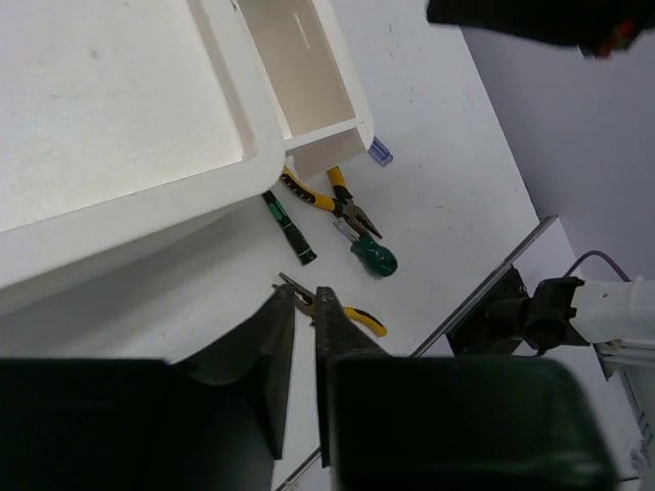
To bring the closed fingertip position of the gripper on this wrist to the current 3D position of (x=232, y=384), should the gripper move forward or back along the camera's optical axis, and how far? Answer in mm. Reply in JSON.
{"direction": "back", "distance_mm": 91}

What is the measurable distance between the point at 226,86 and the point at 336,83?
8.5 centimetres

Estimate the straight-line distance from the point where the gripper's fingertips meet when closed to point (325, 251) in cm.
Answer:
33.3

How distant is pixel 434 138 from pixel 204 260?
0.399m

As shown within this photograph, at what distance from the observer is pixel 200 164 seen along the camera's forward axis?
6.44 inches

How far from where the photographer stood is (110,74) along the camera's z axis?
15.0 centimetres

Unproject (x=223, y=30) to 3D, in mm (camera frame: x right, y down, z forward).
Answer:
(-41, -93, 169)

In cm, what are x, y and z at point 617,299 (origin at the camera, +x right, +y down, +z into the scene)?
(34.1, 5.7, 45.5)

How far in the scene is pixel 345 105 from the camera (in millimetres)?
234

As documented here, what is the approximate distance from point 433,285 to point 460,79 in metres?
0.351

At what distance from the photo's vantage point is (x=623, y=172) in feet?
2.175

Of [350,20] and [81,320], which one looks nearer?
[81,320]

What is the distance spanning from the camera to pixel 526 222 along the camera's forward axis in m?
0.721

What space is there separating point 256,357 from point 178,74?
13.3 centimetres

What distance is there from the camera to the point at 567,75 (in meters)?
0.655

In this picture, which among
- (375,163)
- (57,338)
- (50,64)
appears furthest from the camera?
(375,163)

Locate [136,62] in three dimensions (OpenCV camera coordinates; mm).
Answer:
(-72, -73, 156)

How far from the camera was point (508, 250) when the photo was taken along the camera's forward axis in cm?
68.0

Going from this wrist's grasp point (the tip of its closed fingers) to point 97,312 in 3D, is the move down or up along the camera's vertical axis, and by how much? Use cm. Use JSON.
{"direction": "down", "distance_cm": 3.8}

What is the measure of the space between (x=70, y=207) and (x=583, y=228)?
2.794 feet

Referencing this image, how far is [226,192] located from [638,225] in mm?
796

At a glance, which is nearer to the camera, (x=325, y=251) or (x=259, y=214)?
(x=259, y=214)

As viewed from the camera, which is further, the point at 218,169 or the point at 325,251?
the point at 325,251

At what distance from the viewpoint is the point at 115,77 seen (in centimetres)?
15.1

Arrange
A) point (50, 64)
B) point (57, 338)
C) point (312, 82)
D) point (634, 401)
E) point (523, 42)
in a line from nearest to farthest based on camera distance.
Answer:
1. point (50, 64)
2. point (312, 82)
3. point (57, 338)
4. point (523, 42)
5. point (634, 401)

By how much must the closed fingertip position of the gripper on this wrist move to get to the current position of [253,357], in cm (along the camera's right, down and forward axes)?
(-0.8, 0.5, -6.8)

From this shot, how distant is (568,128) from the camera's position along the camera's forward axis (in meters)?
0.685
